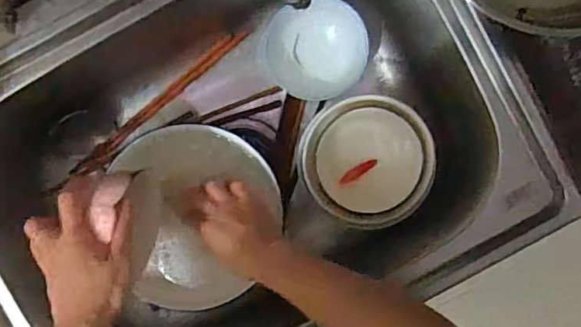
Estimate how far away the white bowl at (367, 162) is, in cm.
62.3
